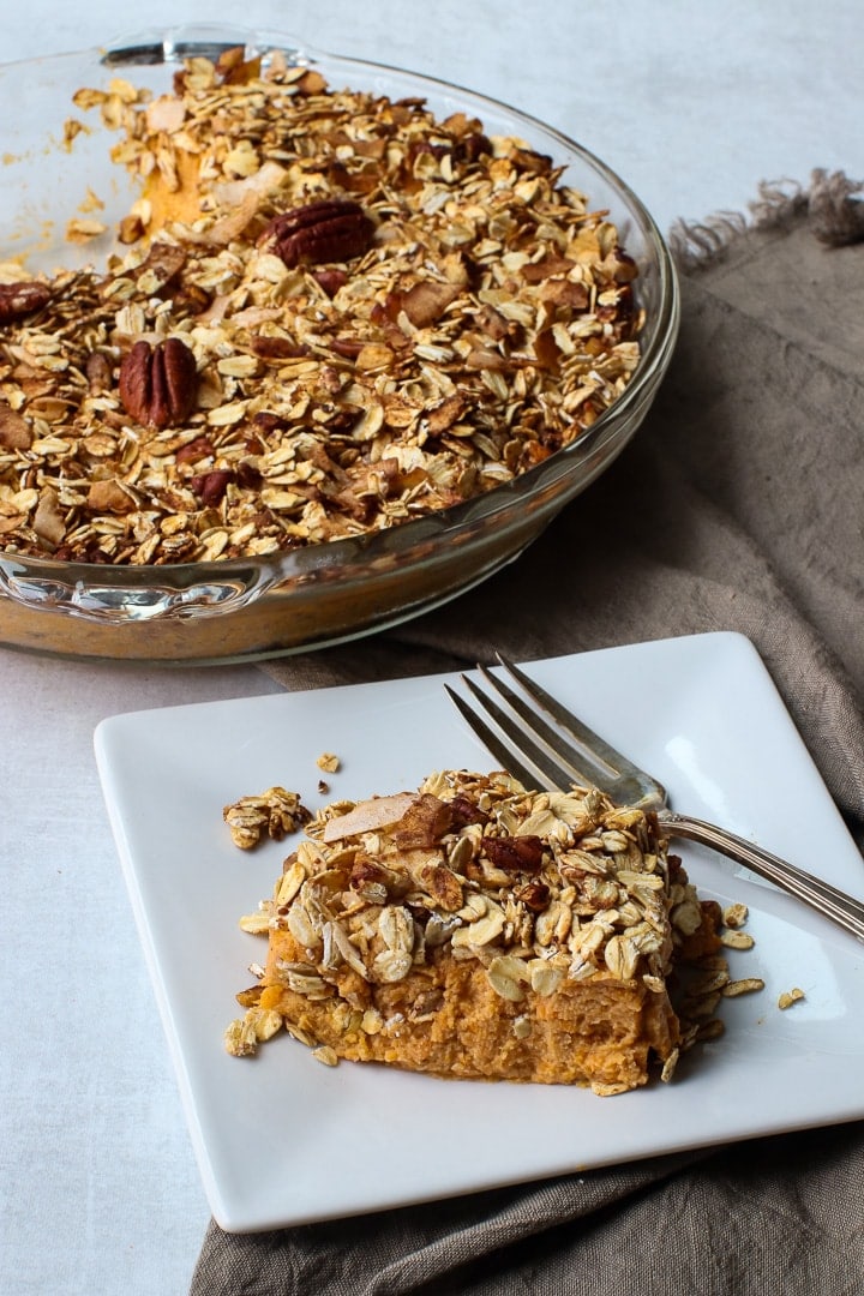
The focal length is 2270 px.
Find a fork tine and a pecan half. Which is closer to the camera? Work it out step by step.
Fork tine: at (519, 742), depth ≈ 50.2 cm
Pecan half: at (319, 233), depth ≈ 60.1 cm
Comparison: 50.2 < 60.1
Closer to the camera: fork tine
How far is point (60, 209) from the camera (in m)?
0.687
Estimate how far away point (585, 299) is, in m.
0.592
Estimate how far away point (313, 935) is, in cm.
44.2
